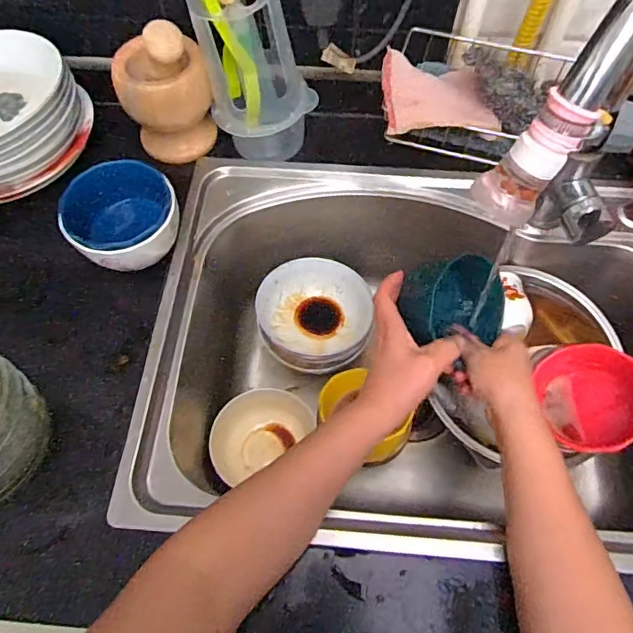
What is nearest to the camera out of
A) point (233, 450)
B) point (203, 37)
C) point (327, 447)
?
point (327, 447)

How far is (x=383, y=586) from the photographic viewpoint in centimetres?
40.8

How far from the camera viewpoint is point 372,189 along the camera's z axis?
0.613m

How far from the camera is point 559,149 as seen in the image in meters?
0.279

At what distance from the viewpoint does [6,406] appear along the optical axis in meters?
0.368

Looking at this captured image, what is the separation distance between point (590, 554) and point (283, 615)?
232 mm

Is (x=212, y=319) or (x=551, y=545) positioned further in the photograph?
(x=212, y=319)

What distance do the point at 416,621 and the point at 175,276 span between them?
38.9 centimetres

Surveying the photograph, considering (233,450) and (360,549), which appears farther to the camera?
(233,450)

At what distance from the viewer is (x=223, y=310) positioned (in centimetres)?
59.9

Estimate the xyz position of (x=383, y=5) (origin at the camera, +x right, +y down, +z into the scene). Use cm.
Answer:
(7.1, -33.3, 53.8)

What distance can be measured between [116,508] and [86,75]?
0.501 meters

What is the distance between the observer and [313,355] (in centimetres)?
65.8

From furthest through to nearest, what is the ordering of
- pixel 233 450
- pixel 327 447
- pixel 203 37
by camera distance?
pixel 233 450 > pixel 203 37 > pixel 327 447

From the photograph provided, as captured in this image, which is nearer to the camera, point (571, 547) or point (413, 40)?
point (571, 547)

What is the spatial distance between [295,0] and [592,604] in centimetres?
59.5

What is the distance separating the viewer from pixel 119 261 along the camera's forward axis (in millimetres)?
502

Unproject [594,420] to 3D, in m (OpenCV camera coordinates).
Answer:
(0.283, 0.106, 0.511)

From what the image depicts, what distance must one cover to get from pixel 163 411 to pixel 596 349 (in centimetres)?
43.6

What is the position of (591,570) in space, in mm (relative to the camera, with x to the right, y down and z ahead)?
(194, 179, 355)

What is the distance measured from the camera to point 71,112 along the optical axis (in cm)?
56.7

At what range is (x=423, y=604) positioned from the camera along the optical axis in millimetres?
401

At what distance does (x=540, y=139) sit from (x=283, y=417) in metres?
0.473
